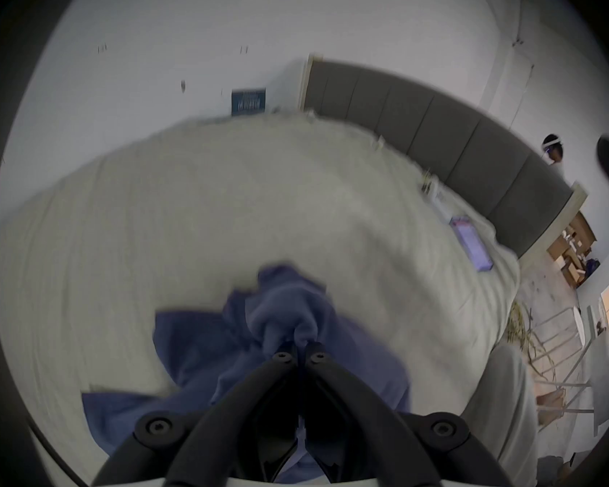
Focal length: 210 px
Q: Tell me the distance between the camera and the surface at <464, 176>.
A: 447 mm
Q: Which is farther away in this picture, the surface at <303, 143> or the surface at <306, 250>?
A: The surface at <303, 143>
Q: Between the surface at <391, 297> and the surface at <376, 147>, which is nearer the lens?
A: The surface at <391, 297>
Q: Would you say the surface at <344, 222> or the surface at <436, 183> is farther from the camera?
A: The surface at <436, 183>
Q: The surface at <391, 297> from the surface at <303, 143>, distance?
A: 473 mm
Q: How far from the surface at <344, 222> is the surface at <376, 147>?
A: 410 mm
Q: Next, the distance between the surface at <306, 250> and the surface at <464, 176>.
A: 511 mm
